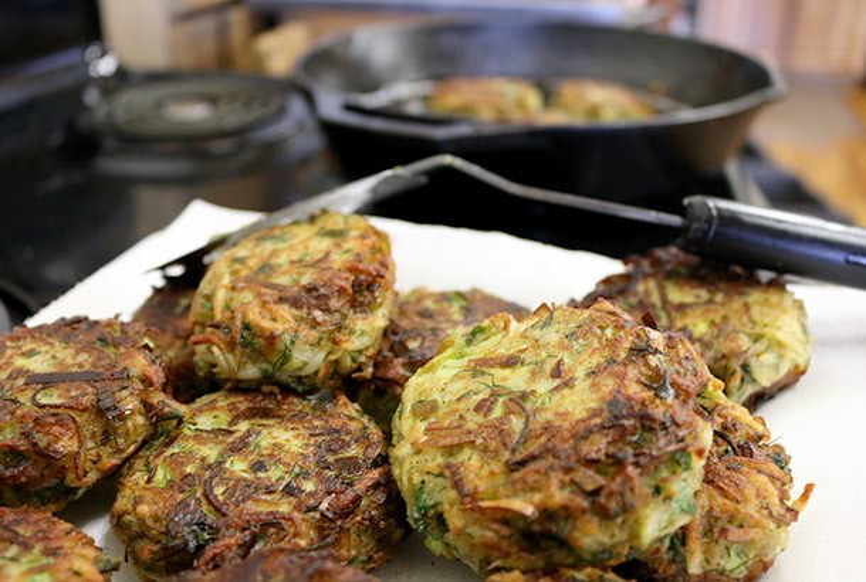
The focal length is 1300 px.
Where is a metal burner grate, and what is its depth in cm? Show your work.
Position in the image: (189, 108)
Edges: (94, 117), (283, 101)
Size in the image = sqrt((283 - 94)^2 + (117 - 101)^2) = 190 px
True size ≈ 14.1 cm
Distance from the camera = focal length * true size / size in the image = 1300 * 14.1 / 190 = 96.5 cm
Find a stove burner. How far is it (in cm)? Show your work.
Position in the image: (200, 127)
Edges: (95, 132), (317, 124)
Size in the image = sqrt((317 - 95)^2 + (132 - 124)^2) = 222 px
True size ≈ 15.9 cm
Distance from the camera = focal length * true size / size in the image = 1300 * 15.9 / 222 = 93.1 cm
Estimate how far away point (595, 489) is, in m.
0.454
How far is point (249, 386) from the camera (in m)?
0.538
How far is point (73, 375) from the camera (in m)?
0.512
